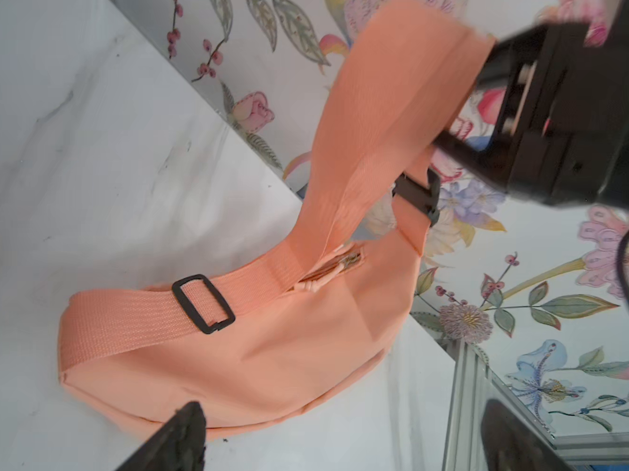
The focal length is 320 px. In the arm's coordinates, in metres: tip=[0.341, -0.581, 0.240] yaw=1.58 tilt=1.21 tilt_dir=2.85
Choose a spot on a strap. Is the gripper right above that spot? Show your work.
Strap: pixel (367, 111)
Where the gripper would land: (162, 462)
Gap right in the picture ≈ 0.002 m
Gap up in the picture ≈ 0.132 m
Picture right, in the arm's axes = (cos(yaw), sin(yaw)) = (cos(1.58), sin(1.58)) = (-0.009, 1.000)
Picture up, in the arm's axes = (-sin(yaw), cos(yaw)) = (-1.000, -0.009)
Move = gap right × picture right + gap up × picture up = 0.002 × (-0.009, 1.000) + 0.132 × (-1.000, -0.009) = (-0.132, 0.001) m
Target = tip + move = (0.341, -0.581) + (-0.132, 0.001) = (0.209, -0.580) m
Distance to move = √((-0.132)² + 0.001²) = 0.132 m
Lined up (within 0.02 m)? 0.132 ≥ 0.02, so no
